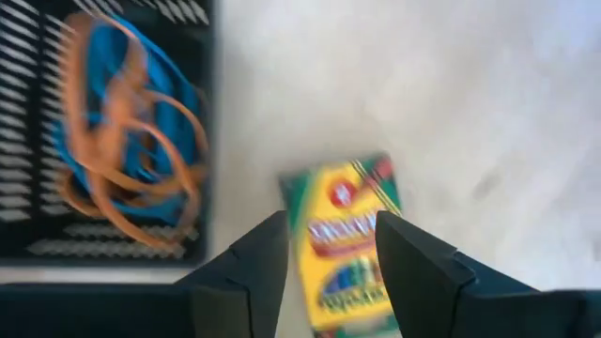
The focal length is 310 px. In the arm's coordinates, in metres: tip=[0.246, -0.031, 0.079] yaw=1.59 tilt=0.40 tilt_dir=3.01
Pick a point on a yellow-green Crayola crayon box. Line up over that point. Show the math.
Yellow-green Crayola crayon box: pixel (336, 193)
Where the gripper would land: (311, 209)
Offset right in the picture: about 0.015 m
Offset up in the picture: about 0.010 m
Picture right, in the arm's axes = (cos(yaw), sin(yaw)) = (cos(1.59), sin(1.59)) = (-0.019, 1.000)
Picture up, in the arm's axes = (-sin(yaw), cos(yaw)) = (-1.000, -0.019)
Move = offset right * picture right + offset up * picture up = 0.015 * (-0.019, 1.000) + 0.010 * (-1.000, -0.019) = (-0.010, 0.015) m
New position = tip + move = (0.246, -0.031) + (-0.010, 0.015) = (0.236, -0.016) m
Distance to move = sqrt((-0.010)^2 + 0.015^2) = 0.018 m
Lined up before moving (within 0.02 m)? 0.018 < 0.02, so yes
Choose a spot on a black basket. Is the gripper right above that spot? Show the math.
Black basket: pixel (51, 236)
Where the gripper would land: (311, 209)
Offset right in the picture: about -0.144 m
Offset up in the picture: about -0.012 m
Picture right, in the arm's axes = (cos(yaw), sin(yaw)) = (cos(1.59), sin(1.59)) = (-0.019, 1.000)
Picture up, in the arm's axes = (-sin(yaw), cos(yaw)) = (-1.000, -0.019)
Move = offset right * picture right + offset up * picture up = -0.144 * (-0.019, 1.000) + (-0.012) * (-1.000, -0.019) = (0.015, -0.144) m
New position = tip + move = (0.246, -0.031) + (0.015, -0.144) = (0.261, -0.175) m
Distance to move = sqrt(0.015^2 + (-0.144)^2) = 0.145 m
Lined up (within 0.02 m)? 0.145 >= 0.02, so no
